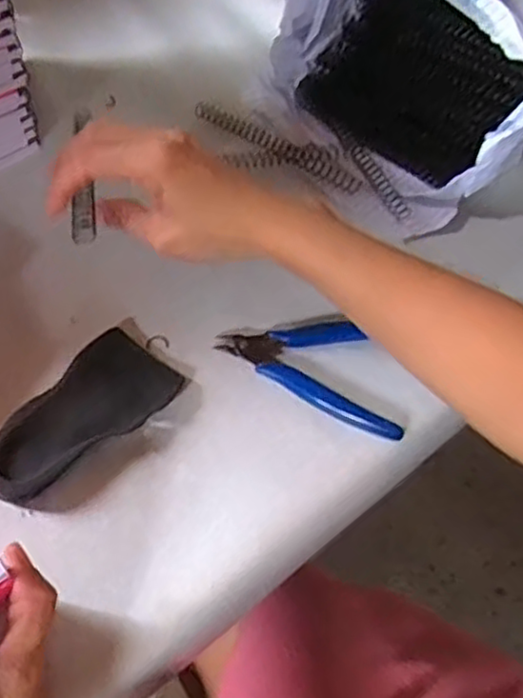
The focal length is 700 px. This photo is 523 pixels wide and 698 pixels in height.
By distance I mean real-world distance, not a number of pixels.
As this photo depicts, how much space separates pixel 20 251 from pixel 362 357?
241 millimetres

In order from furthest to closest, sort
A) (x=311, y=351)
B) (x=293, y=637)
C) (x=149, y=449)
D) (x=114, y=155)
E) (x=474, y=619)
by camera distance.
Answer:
(x=474, y=619) → (x=293, y=637) → (x=311, y=351) → (x=149, y=449) → (x=114, y=155)

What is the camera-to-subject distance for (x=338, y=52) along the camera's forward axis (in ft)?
1.851

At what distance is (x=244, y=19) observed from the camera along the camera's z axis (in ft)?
2.078

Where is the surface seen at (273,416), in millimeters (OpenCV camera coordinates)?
(7, 40, 424)

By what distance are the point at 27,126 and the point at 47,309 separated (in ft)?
0.527

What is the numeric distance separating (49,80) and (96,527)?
39.4 cm

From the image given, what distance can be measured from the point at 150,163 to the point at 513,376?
8.33 inches

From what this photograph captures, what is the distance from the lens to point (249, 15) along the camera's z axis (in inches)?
25.05

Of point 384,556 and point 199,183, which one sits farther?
point 384,556

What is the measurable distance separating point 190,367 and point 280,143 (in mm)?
222

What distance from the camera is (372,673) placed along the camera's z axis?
18.91 inches

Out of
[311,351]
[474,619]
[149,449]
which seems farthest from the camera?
[474,619]

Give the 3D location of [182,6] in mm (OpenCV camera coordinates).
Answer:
(-76, -331, 655)

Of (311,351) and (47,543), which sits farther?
(311,351)

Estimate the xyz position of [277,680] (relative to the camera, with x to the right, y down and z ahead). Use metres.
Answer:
(0.010, 0.224, 0.491)

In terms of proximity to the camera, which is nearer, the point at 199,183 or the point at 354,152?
the point at 199,183

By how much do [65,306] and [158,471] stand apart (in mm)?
130

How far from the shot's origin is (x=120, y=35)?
632 millimetres

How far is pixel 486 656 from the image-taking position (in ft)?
1.644

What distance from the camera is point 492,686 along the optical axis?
47.6 cm

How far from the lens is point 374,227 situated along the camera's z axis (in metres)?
0.524

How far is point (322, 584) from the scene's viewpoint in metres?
0.529
